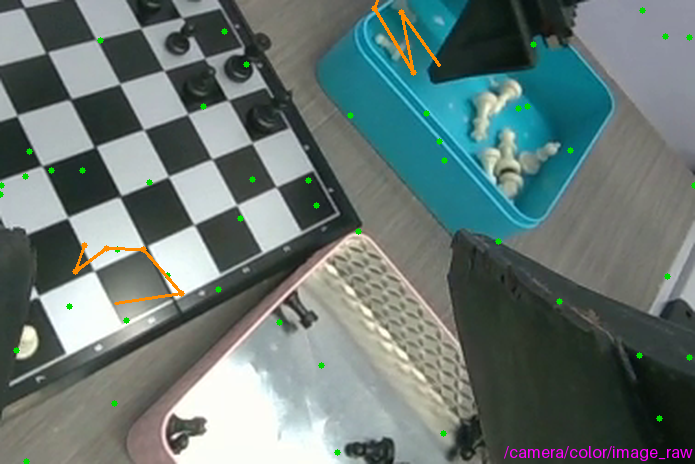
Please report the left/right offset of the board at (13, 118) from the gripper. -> left 12.6 centimetres
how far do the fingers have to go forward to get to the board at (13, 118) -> 18.6 centimetres
